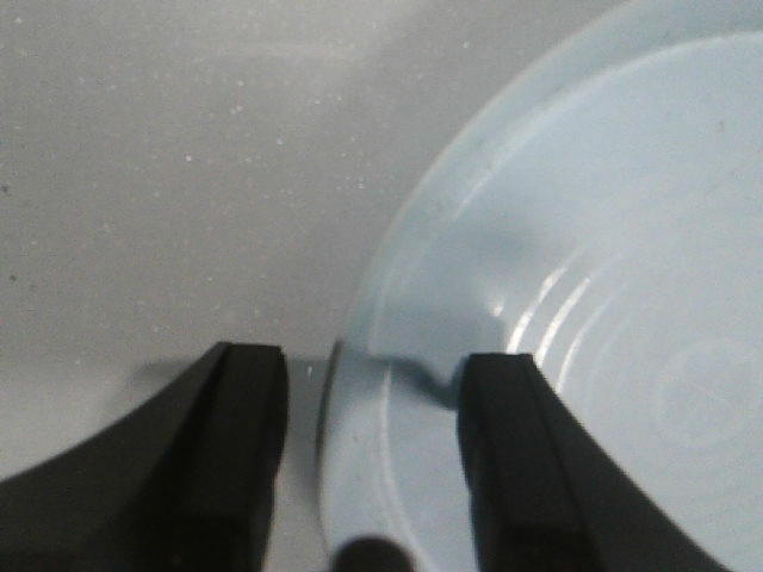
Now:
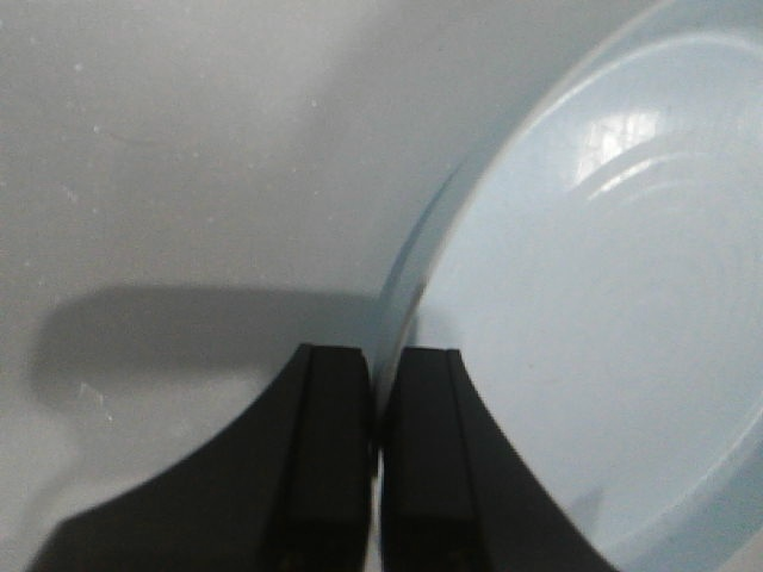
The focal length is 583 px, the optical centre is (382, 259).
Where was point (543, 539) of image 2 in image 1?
on the gripper
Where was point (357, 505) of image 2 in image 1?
on the gripper
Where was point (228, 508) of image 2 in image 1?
on the gripper
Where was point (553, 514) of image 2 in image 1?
on the gripper
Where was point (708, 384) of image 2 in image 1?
out of view
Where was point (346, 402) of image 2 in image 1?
on the gripper
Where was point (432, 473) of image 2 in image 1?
on the gripper
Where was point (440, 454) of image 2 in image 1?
on the gripper
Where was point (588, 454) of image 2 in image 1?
out of view
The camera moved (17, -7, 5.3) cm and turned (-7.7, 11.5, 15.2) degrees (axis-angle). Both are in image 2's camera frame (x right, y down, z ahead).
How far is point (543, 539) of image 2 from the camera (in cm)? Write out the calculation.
Same point in image 1: it moves with the camera, so can't triangulate
Depth by eye: about 6.8 cm
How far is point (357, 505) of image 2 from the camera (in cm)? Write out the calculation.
Same point in image 1: it moves with the camera, so can't triangulate
Depth by eye: about 7.2 cm
